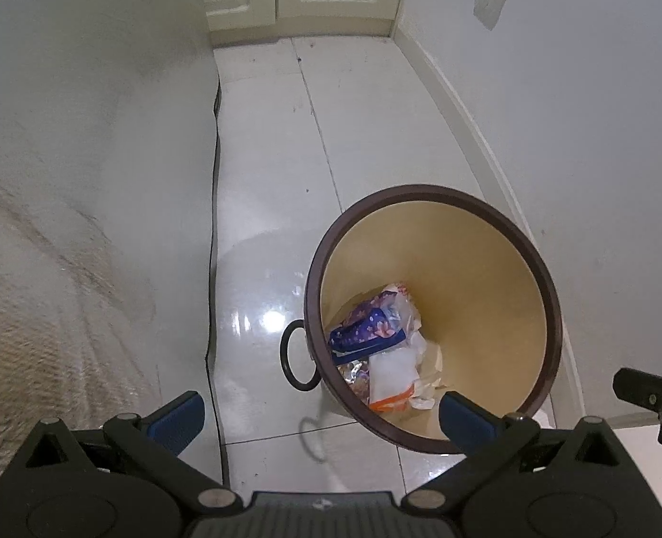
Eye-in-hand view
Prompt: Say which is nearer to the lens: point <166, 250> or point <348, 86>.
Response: point <166, 250>

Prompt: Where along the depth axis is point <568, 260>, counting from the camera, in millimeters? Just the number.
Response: 480

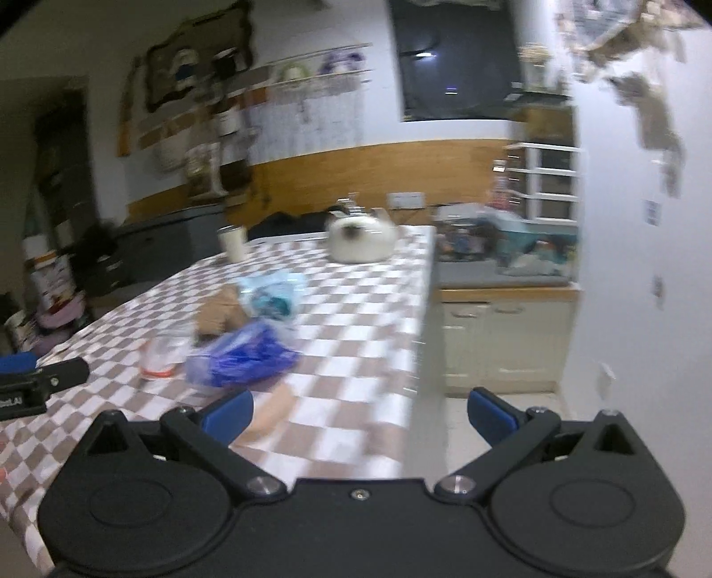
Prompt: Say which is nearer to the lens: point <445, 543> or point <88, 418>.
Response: point <445, 543>

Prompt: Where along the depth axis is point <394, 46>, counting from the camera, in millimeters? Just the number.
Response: 1343

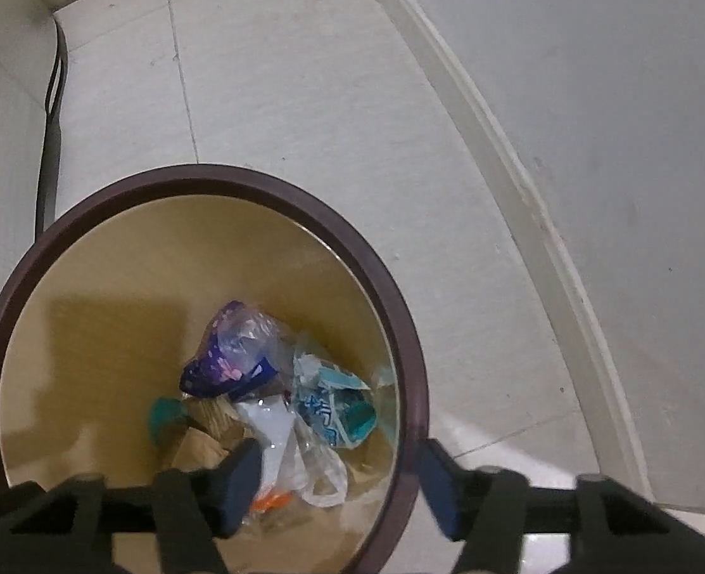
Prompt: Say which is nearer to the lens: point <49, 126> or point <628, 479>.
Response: point <628, 479>

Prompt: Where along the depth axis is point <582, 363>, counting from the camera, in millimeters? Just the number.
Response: 406

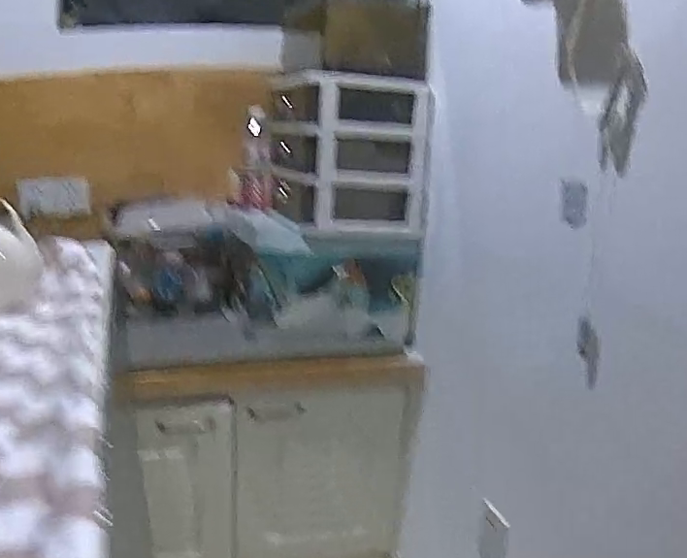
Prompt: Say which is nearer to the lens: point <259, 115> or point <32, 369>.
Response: point <32, 369>

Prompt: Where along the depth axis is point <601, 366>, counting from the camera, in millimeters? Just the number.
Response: 865

